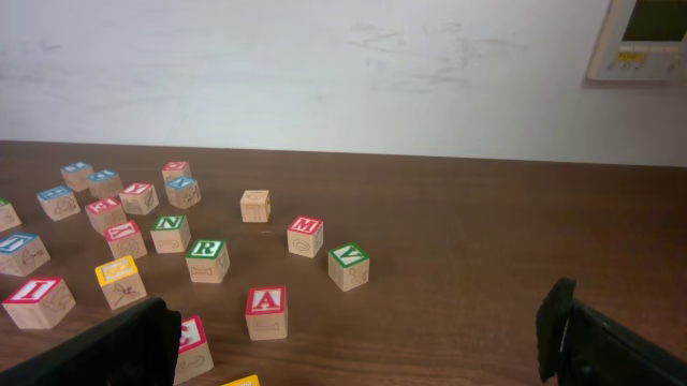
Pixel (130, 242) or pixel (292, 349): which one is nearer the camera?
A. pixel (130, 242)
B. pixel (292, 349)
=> B
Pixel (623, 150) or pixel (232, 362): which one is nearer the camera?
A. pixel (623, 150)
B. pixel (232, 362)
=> B
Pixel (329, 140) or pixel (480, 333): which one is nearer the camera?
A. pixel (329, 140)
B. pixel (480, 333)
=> B
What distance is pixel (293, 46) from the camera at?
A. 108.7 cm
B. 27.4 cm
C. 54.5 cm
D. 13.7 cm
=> C
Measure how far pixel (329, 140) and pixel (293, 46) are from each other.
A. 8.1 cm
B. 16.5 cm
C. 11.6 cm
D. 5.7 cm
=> B
